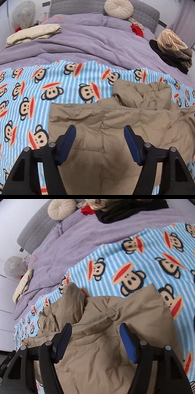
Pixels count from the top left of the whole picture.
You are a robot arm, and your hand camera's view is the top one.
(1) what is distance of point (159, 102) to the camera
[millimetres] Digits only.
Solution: 265
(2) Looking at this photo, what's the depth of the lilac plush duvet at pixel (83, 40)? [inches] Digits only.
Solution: 17.8
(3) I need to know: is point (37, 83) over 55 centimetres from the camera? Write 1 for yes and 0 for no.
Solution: 0
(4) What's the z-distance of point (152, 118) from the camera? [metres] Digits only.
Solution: 0.207
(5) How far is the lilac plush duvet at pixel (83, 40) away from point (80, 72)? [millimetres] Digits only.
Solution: 260
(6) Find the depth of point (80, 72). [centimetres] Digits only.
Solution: 33.6
